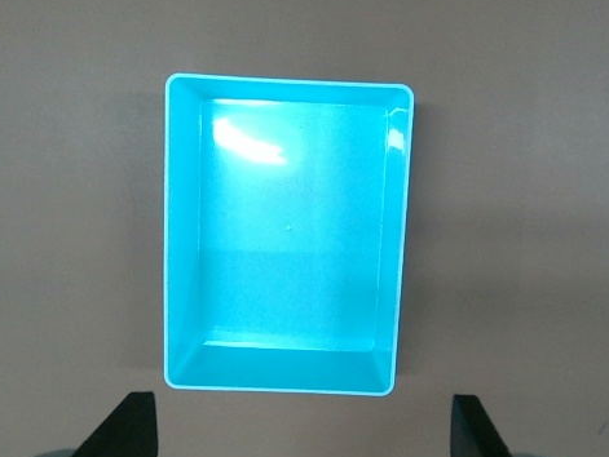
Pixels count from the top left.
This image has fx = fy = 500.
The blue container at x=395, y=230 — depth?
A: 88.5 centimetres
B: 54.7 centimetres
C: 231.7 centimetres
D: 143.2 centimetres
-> B
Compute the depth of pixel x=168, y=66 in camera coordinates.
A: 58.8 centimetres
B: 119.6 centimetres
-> A
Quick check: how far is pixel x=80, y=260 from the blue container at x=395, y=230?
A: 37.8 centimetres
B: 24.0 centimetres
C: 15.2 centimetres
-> A
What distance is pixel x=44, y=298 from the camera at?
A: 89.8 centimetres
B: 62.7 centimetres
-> B
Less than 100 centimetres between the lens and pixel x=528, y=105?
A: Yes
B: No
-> A
